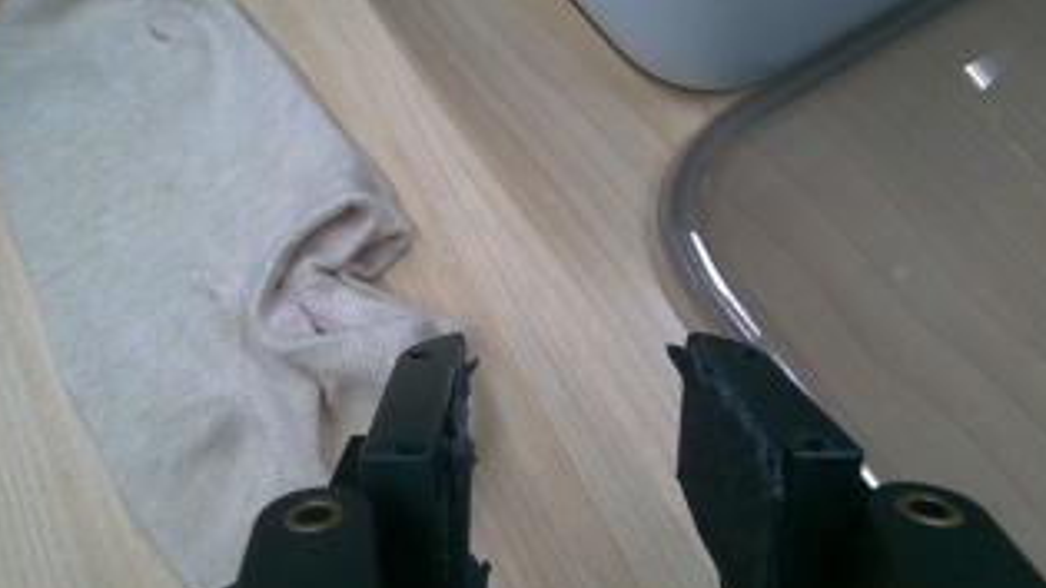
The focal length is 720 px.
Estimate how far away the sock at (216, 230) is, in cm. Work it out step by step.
Real size ≈ 8.8 cm
Endpoints: (46, 316), (366, 156)
Apparent size = √((366 − 46)² + (316 − 156)²) = 358 px
Depth = focal length × real size ÷ apparent size = 720 × 8.8 ÷ 358 = 17.7 cm
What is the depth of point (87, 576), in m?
0.16
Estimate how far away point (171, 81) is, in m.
0.20
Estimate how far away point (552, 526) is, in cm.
15.3
